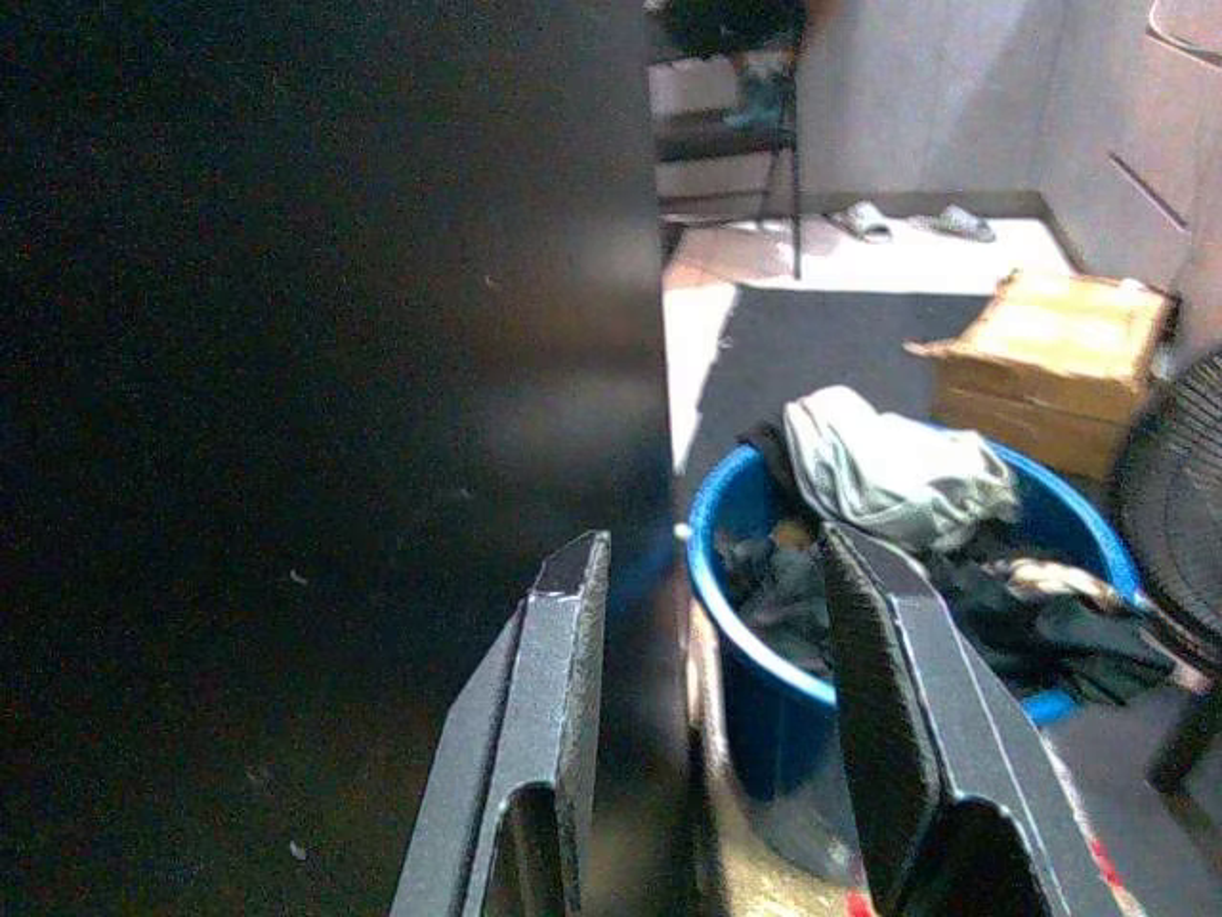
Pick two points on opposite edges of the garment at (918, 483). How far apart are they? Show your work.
Actual size ≈ 19.7 cm
Edges: (783, 436), (1014, 517)
Size in the image = √((1014 − 783)² + (517 − 436)²) = 245 px
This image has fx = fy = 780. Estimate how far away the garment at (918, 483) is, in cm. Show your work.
Distance from the camera = focal length × actual size ÷ size in the image = 780 × 19.7 ÷ 245 = 62.7 cm
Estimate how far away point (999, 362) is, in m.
1.24
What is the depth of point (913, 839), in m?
0.07
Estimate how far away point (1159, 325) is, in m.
1.27
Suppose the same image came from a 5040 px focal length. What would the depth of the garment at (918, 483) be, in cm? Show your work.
Distance from the camera = focal length × actual size ÷ size in the image = 5040 × 19.7 ÷ 245 = 405.3 cm
